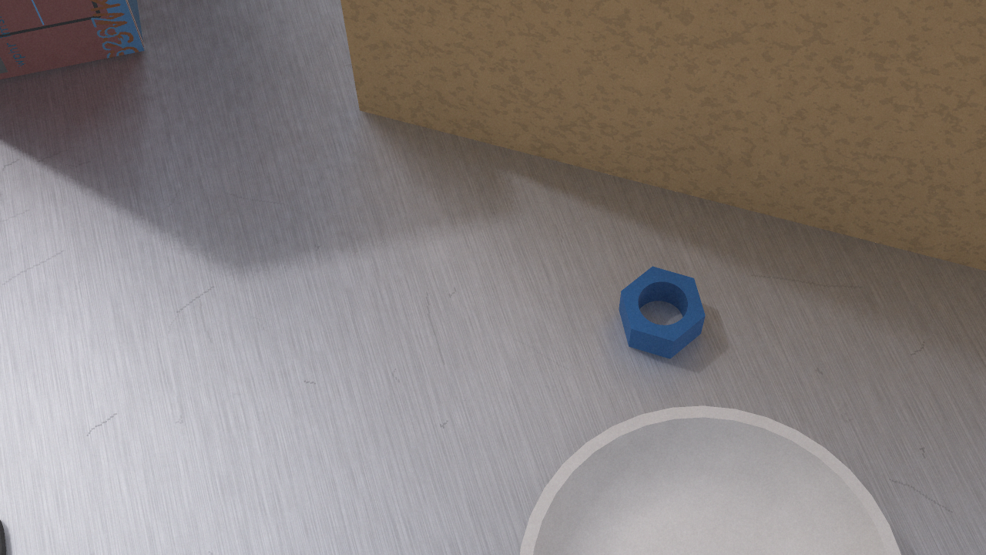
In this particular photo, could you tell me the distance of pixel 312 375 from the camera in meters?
0.352

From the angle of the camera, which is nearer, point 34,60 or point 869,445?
point 869,445

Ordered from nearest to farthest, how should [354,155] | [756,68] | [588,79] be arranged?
1. [756,68]
2. [588,79]
3. [354,155]

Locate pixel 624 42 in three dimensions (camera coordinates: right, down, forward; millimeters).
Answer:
(32, -57, 332)

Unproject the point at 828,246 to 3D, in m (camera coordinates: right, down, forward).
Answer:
(0.090, -0.008, 0.368)

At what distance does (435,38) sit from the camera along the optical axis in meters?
0.354

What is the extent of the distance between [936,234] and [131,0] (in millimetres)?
235

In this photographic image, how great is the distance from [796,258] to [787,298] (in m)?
0.013

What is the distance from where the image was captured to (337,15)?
41.2 cm

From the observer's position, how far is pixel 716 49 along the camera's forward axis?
0.324 metres

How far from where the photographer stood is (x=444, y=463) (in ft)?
1.114

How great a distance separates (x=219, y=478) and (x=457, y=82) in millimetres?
120

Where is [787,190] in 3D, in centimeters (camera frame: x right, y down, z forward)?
(7.8, -2.3, 36.1)

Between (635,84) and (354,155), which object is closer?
(635,84)

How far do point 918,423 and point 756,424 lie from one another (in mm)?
48

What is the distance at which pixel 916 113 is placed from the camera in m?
0.320

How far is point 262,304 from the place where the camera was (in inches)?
14.30

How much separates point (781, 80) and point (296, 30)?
0.154 m

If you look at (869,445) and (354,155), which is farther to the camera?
(354,155)

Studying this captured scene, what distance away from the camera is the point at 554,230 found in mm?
373

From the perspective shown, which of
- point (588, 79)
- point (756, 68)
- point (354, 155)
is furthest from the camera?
point (354, 155)

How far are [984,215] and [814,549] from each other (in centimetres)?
9.5

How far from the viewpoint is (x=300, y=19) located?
0.411 m
